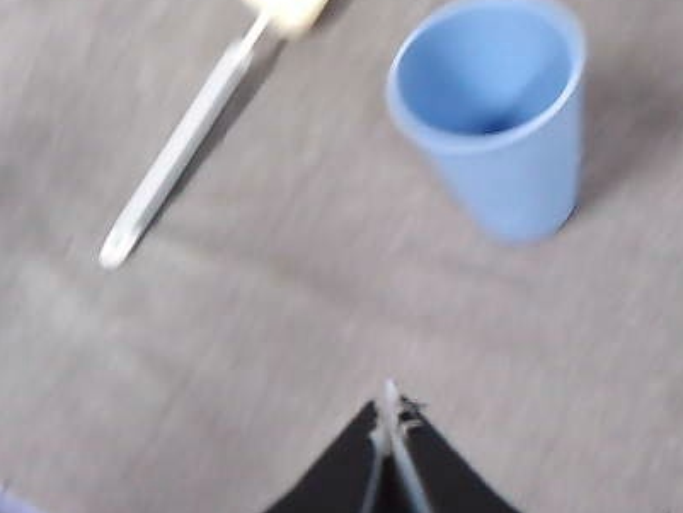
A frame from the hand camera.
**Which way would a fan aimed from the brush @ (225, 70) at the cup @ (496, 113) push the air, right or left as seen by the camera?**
Right.

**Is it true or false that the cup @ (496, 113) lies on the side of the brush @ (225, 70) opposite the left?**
True.

